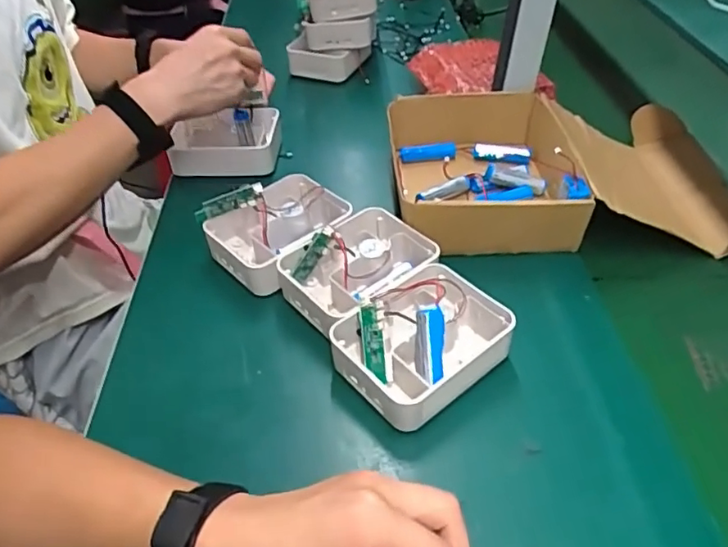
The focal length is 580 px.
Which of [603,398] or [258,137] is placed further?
[258,137]

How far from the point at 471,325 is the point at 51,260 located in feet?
1.681

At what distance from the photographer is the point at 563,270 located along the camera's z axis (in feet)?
1.848

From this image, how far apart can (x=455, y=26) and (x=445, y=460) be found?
87.0cm

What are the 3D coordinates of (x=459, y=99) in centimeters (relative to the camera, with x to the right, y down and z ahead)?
(11.5, -20.8, 69.1)

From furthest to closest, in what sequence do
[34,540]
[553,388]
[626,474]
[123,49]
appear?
[123,49] > [553,388] > [626,474] > [34,540]

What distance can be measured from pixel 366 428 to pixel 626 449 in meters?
0.192

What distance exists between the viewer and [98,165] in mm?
522

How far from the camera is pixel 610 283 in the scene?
1.875 ft

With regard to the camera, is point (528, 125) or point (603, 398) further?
point (528, 125)

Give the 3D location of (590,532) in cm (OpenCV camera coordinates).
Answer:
(15.1, 17.3, 39.0)

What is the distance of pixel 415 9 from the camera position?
43.49 inches

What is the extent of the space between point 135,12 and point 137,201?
26.42 inches

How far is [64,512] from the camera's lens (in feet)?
1.112

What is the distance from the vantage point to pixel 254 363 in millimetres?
497

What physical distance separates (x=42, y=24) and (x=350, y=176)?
39.2 centimetres

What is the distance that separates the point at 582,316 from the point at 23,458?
44.2cm

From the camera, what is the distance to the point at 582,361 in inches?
18.95

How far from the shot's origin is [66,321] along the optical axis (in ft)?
2.292

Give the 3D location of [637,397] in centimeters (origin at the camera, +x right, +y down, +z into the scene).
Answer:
(21.1, 9.6, 45.0)

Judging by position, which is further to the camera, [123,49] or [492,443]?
[123,49]

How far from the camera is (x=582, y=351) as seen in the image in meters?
0.486

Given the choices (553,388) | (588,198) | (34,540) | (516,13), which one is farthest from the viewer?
(516,13)
